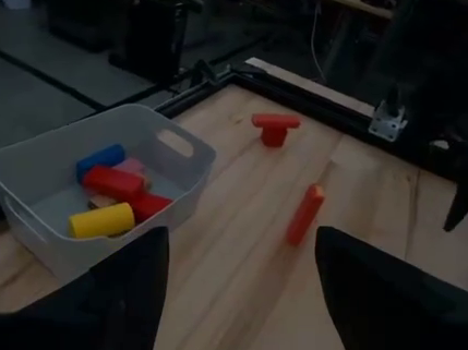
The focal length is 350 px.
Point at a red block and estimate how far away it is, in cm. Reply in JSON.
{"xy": [119, 184], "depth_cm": 38.7}
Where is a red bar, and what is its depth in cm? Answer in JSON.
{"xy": [306, 213], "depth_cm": 39.3}
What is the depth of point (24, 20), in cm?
293.7
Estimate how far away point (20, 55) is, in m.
2.47
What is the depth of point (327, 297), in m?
0.10
